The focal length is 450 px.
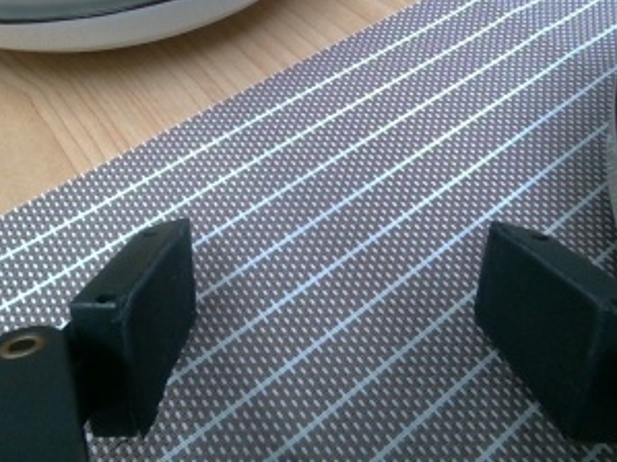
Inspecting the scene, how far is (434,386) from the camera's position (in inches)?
3.84

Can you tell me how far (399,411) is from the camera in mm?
95

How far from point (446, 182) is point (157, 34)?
0.09 m

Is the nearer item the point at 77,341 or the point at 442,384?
the point at 77,341

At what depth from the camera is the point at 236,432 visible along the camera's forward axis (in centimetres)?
9.2

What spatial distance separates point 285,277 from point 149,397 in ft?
0.15

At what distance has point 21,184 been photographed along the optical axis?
0.395ft

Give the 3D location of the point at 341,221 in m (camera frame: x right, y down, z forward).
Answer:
(0.008, -0.002, 0.117)

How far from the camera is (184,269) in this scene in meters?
0.09

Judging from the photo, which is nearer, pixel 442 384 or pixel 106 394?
pixel 106 394

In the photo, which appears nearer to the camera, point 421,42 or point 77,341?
point 77,341

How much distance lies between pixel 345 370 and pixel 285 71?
95mm

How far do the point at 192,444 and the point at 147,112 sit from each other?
0.09 metres

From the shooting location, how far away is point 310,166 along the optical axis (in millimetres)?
126

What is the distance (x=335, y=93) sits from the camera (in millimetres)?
140

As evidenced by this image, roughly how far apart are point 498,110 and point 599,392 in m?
0.10

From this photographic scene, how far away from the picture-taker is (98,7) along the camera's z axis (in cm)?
10.7

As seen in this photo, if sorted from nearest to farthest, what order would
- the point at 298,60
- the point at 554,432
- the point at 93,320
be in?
the point at 93,320
the point at 554,432
the point at 298,60

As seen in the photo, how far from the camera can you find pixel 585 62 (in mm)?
149

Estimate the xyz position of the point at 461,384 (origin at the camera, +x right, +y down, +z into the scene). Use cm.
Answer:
(3.3, 3.3, 9.8)

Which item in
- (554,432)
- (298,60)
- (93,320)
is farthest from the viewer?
(298,60)

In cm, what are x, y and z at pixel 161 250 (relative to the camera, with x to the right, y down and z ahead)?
(-2.5, 0.3, 7.6)

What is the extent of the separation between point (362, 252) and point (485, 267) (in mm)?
32
